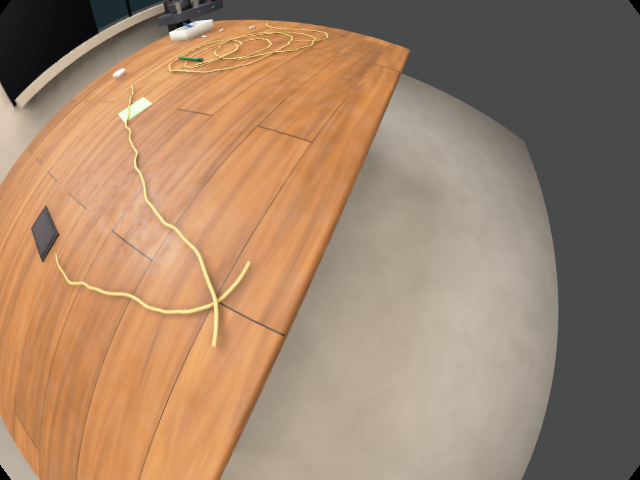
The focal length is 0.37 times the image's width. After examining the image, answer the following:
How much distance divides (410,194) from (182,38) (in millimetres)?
1566

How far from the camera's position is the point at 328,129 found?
17.00 inches

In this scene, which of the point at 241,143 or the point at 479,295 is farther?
the point at 479,295

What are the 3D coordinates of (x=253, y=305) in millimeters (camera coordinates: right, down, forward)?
(-82, 81, 275)

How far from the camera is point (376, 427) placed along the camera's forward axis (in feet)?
2.58

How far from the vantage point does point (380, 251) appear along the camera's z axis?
3.833ft

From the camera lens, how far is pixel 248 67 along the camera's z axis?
21.66 inches

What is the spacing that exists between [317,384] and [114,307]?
0.85m

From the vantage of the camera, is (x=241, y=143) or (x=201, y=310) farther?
(x=241, y=143)

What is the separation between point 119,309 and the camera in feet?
0.79

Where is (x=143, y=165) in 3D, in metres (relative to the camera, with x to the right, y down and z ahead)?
(-0.346, -0.146, 0.355)

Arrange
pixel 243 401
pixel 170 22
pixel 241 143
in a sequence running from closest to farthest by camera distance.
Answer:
pixel 243 401, pixel 241 143, pixel 170 22

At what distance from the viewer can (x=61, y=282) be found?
233 millimetres

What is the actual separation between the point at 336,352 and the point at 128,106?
3.859 ft

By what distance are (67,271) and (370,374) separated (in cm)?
108.0

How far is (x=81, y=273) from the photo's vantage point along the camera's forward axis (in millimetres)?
250

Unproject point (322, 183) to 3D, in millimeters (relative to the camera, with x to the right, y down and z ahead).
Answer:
(4, -90, 367)

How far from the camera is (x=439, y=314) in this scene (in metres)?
1.05

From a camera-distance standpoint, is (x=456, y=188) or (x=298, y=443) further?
(x=456, y=188)

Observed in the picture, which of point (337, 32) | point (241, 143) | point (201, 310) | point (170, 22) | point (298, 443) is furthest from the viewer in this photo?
point (170, 22)

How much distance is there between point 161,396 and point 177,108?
59.0cm

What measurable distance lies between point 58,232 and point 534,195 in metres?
3.01

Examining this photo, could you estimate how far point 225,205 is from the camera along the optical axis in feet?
1.09
